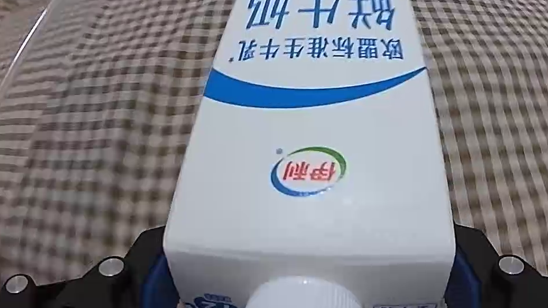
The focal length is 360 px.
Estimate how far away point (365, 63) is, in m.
0.129
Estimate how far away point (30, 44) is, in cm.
27.4
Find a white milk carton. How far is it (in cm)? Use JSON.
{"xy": [310, 232], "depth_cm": 8.7}
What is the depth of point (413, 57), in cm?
12.9
